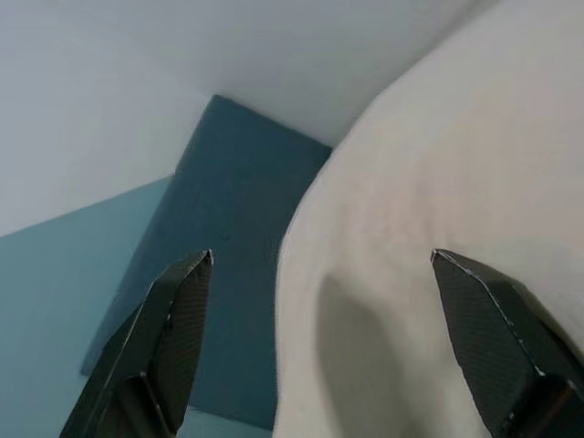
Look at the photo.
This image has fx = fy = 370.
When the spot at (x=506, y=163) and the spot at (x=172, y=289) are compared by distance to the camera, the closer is the spot at (x=172, y=289).
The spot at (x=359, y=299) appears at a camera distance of 14.1 centimeters.
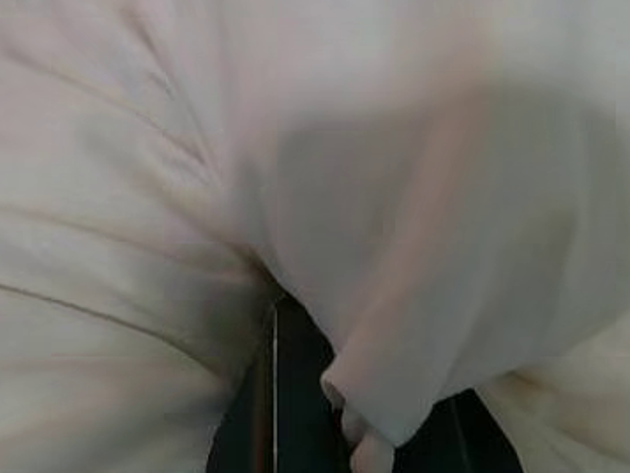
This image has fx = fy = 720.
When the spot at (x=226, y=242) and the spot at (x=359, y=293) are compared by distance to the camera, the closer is the spot at (x=359, y=293).
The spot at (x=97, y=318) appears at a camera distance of 9.2 centimeters.
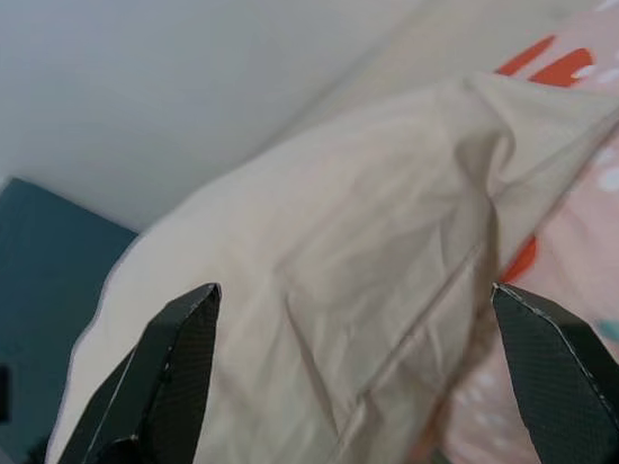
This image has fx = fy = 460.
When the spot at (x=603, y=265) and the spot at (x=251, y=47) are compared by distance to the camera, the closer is the spot at (x=603, y=265).
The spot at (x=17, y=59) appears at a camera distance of 89.3 centimeters.
